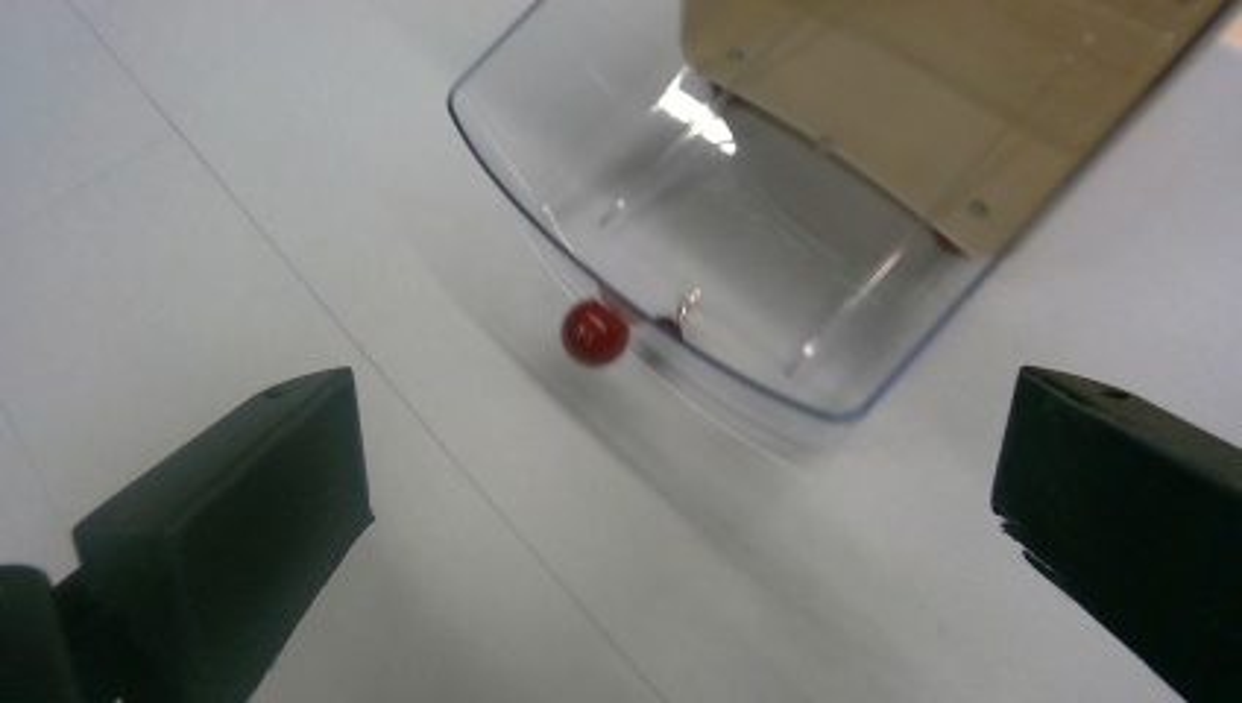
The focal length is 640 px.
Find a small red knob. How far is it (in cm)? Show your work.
Pixel: (593, 329)
Edges: (571, 310), (616, 356)
Apparent size = sqrt((616 - 571)^2 + (356 - 310)^2) = 64 px
Actual size: about 1.6 cm
Distance = focal length * actual size / apparent size = 640 * 1.6 / 64 = 16.0 cm
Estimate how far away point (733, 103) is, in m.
0.229
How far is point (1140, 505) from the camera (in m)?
0.069
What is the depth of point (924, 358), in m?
0.185
